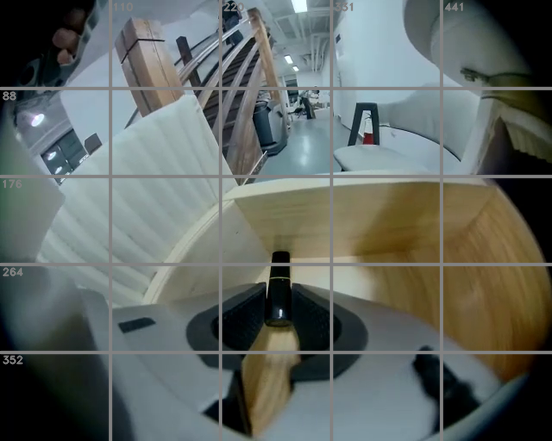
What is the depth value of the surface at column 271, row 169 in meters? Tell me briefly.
Around 1.447 meters.
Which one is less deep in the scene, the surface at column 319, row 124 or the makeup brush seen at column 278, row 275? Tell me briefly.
I'd say the makeup brush seen at column 278, row 275.
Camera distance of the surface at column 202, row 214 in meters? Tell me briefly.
0.084 meters, roughly.
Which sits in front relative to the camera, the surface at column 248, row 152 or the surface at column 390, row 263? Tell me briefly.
Closer: the surface at column 390, row 263
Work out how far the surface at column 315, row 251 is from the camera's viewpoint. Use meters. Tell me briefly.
Roughly 0.130 meters.
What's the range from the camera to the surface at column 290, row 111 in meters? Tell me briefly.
Roughly 3.399 meters from the viewpoint.
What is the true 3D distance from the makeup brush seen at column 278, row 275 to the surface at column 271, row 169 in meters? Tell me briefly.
Just about 1.475 meters.
